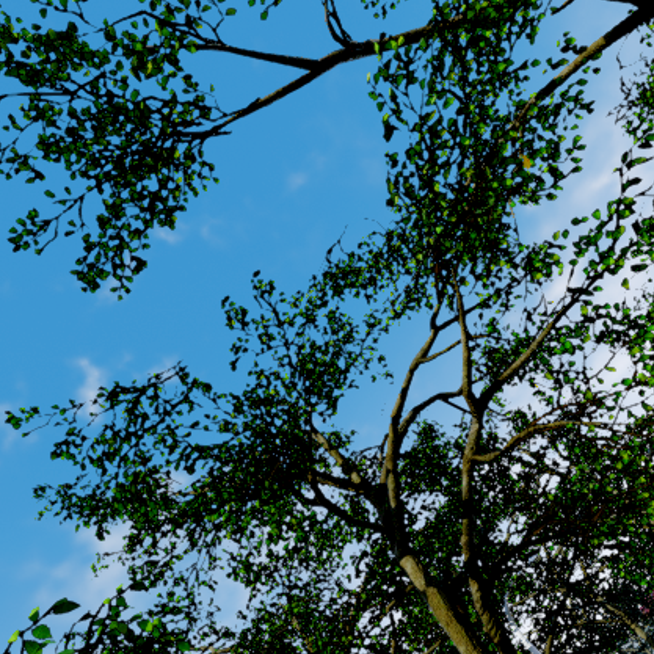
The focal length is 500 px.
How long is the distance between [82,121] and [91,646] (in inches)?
339

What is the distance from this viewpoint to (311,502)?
10088 mm

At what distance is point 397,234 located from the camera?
12576 millimetres

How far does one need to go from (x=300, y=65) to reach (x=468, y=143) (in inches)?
153

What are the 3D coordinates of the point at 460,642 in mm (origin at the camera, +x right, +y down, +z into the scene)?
(2232, 5269, 7786)

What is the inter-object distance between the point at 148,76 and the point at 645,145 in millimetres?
5908

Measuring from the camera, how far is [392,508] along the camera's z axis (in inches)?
386

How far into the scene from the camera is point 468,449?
24.4 ft

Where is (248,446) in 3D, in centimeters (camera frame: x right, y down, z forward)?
(-140, 223, 901)

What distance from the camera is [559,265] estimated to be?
249 inches

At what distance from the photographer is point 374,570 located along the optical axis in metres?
10.1

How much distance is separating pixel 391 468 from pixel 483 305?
4059 millimetres

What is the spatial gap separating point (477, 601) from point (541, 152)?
6.74m

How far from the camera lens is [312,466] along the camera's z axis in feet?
30.8

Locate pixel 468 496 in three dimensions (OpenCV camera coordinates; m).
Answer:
(2.23, 2.69, 7.56)

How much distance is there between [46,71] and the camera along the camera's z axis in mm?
7357

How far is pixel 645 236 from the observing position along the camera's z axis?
5.47 m
